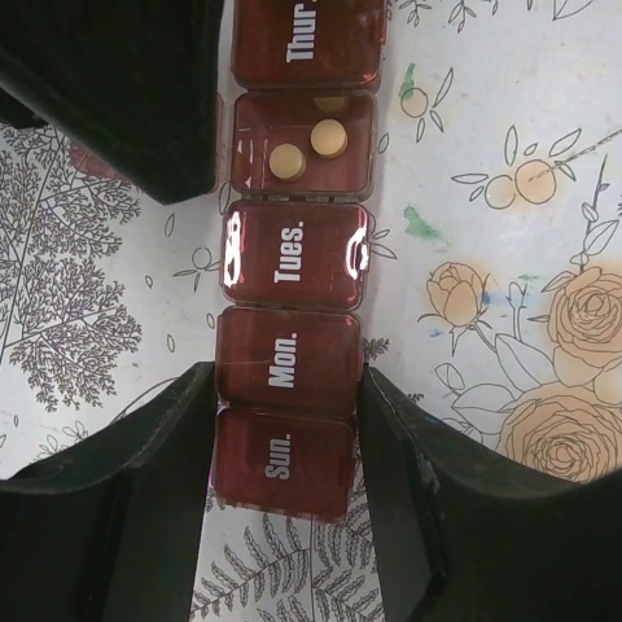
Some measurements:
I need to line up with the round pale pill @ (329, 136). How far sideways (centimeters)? 1.1 centimetres to the right.
